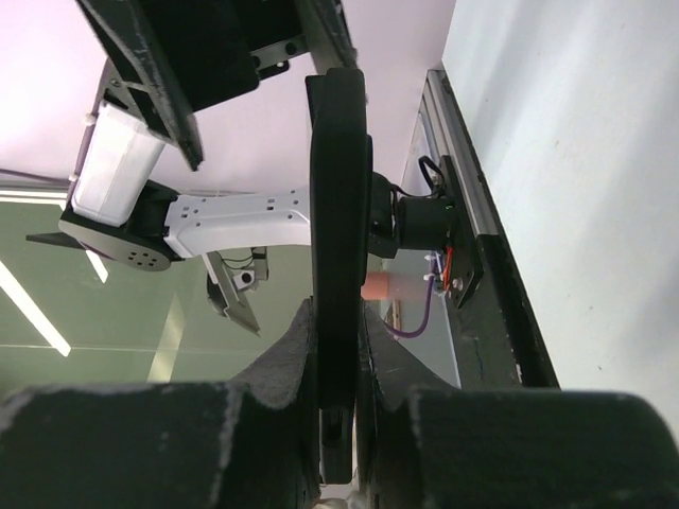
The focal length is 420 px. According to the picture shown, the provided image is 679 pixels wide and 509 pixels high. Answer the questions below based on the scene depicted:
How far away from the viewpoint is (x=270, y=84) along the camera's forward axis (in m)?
0.678

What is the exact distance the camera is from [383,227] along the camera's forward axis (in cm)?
45.2

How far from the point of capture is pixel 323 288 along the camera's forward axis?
102 millimetres

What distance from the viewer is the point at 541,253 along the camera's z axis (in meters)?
0.306

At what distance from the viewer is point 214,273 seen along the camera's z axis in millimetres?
797

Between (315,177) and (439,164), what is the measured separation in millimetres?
489

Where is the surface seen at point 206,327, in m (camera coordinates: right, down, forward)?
(-0.392, 0.199, 1.178)

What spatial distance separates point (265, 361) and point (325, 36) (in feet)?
0.428

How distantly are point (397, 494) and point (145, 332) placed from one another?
1.283 meters

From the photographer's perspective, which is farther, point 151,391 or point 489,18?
point 489,18

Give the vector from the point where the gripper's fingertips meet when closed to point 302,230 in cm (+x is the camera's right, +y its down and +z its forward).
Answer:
(-4.5, -4.6, 31.5)

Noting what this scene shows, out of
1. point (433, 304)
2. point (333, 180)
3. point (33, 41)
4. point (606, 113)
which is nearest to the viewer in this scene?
point (333, 180)

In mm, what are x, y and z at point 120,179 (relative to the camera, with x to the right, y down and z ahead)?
(-214, -74, 394)

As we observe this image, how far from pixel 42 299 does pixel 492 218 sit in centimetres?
121.1

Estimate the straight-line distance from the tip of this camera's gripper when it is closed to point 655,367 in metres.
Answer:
0.161

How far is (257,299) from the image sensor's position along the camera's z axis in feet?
3.609

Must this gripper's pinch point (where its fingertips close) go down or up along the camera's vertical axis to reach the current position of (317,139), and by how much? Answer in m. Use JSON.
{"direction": "up", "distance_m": 0.042}

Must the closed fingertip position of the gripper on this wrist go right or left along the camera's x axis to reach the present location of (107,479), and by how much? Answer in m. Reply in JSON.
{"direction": "left", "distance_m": 0.016}

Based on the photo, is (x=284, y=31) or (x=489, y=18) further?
(x=489, y=18)

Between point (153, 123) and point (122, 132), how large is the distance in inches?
6.83

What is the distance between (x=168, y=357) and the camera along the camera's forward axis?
4.005 feet

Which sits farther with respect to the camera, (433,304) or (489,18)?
(433,304)

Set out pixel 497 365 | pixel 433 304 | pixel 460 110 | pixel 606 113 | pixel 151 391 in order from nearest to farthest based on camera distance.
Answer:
pixel 151 391 < pixel 606 113 < pixel 497 365 < pixel 460 110 < pixel 433 304

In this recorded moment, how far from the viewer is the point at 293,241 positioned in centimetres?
48.1

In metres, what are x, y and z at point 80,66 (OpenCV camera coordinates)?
(-0.418, -0.302, 0.648)

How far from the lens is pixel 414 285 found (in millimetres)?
699

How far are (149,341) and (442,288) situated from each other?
3.264 feet
